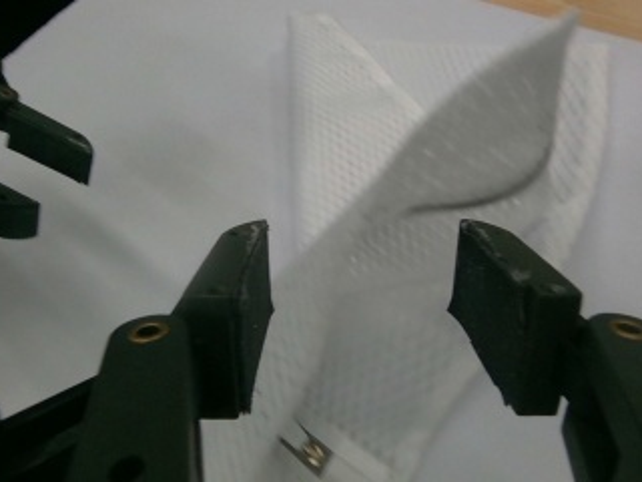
Question: Give me the range from the camera to the point at 544,161.
A) 4.5 in B) 9.7 in
Answer: B)

Question: what's the real distance the point at 157,141 to the point at 328,336
A) 8.6 in B) 44.3 in C) 14.8 in D) 25.6 in
Answer: A)

Question: How far from the point at 544,161 is the point at 360,444?
A) 7.3 in B) 14.3 in
Answer: A)

Question: How far away does the point at 394,438 sit from the point where this was shot?
A) 1.6 in B) 0.7 in C) 7.9 in D) 3.6 in
Answer: C)

